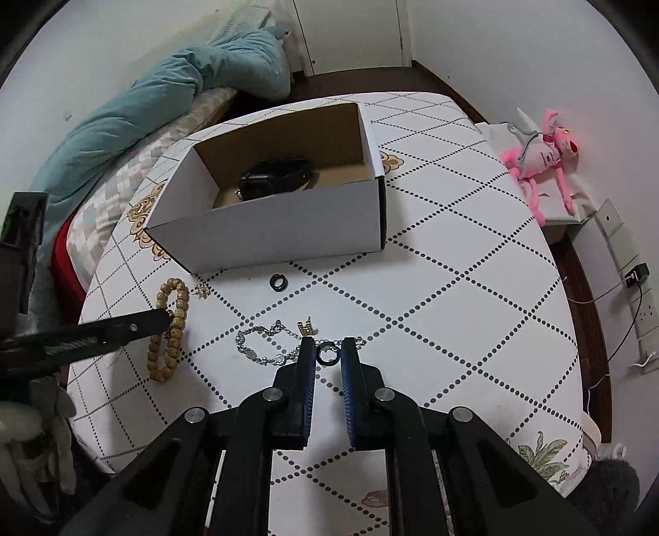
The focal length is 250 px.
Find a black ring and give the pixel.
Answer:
(328,355)

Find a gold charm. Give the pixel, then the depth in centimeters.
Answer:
(307, 327), 16.9 centimeters

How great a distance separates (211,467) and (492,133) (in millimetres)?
938

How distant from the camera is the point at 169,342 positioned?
0.179 m

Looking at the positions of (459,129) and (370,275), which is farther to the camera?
(459,129)

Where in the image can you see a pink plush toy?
(539, 156)

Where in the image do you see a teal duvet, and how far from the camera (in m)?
[156,95], 0.378 m

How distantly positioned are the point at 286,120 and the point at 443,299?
20.6 cm

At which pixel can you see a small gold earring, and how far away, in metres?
(202, 290), 0.205 metres

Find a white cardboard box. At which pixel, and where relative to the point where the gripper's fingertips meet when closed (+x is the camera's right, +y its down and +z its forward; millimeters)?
(272,231), offset (-39, -70, 40)

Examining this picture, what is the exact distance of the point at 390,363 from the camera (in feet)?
0.497

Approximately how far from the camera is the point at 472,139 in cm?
24.4

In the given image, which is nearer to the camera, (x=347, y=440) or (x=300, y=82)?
(x=347, y=440)

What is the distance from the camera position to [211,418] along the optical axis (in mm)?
65

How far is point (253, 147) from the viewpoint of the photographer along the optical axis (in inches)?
8.90

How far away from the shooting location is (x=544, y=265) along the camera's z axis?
156mm

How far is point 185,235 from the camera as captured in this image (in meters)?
0.168

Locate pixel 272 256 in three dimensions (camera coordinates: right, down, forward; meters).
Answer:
(-0.043, -0.018, 0.196)

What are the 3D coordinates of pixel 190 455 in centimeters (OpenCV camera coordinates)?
(-3.6, 4.5, 4.7)

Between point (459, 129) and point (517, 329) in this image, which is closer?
point (517, 329)

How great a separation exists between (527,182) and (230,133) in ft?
2.438

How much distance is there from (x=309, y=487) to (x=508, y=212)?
271mm

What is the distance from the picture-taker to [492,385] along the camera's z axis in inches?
5.07
